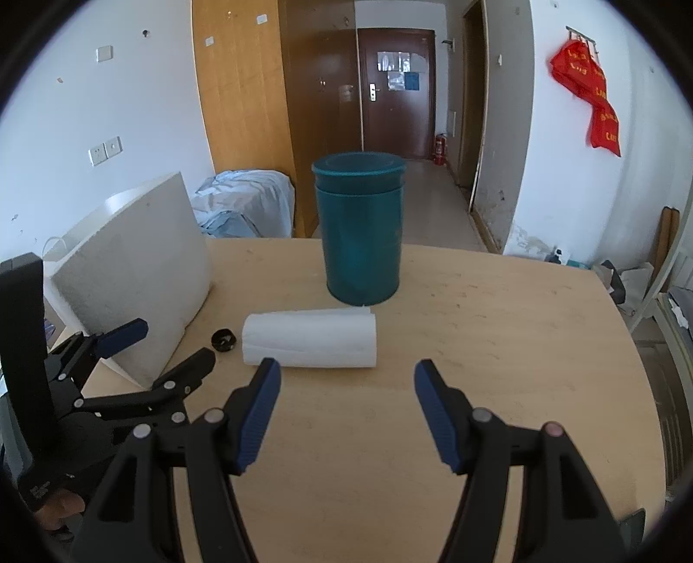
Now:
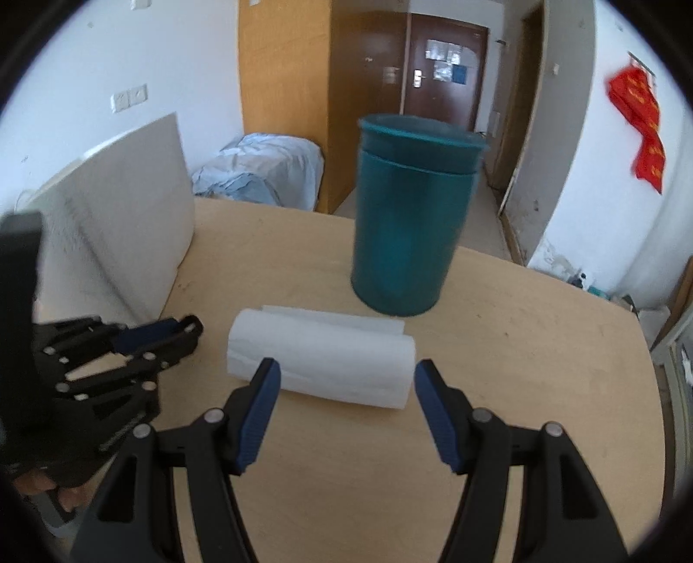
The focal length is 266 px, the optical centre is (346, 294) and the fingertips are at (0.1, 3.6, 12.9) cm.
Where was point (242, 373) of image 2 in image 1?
[255, 360]
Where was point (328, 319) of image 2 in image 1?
[314, 314]
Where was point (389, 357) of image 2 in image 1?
[357, 328]
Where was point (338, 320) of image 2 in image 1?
[321, 314]
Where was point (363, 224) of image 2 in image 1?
[328, 242]
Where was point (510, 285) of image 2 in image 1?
[460, 267]
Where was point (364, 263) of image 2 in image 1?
[334, 271]
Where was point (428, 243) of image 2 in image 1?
[375, 245]
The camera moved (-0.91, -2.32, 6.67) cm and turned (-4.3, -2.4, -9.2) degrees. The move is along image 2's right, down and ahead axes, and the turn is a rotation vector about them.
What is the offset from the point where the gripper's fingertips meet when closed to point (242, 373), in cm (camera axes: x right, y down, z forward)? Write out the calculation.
In image 1: (255, 360)
Lens distortion: too large to triangulate
Estimated depth ≈ 15.8 cm
Right of the camera ≈ -6.8 cm
Down from the camera ≈ 5.1 cm
Offset = (right, down, depth) - fingertips = (-6.8, 5.1, 15.8) - (0.1, 3.6, 12.9) = (-6.9, 1.5, 2.9) cm
Would the fingertips close on that exact spot? no
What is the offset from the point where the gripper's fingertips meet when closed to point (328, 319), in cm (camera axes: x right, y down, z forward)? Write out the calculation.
In image 1: (314, 314)
Lens distortion: small
With the camera's turn undone = (314, 314) rotated by (4.3, 2.4, 9.2) degrees = (324, 290)
Parallax in y = 290 - 319 = -29 px
Pixels from centre = 290 - 294 = -4 px
Depth = (focal length × move down - pixels from centre × move ahead) / parallax = (266 × (-2.32) - (-4) × 6.67) / (-29) = (-617.12 - (-26.68)) / (-29) = -590.44 / (-29) = 20.4 cm
Right of the camera = (x - centre x) × depth / focal length = (328 - 346) × 20.4 / 266 = -1.4 cm
Down from the camera = (y - centre y) × depth / focal length = (319 - 294) × 20.4 / 266 = 1.9 cm
Offset = (right, down, depth) - fingertips = (-1.4, 1.9, 20.4) - (0.1, 3.6, 12.9) = (-1.5, -1.7, 7.5) cm
Would the fingertips close on that exact spot? no
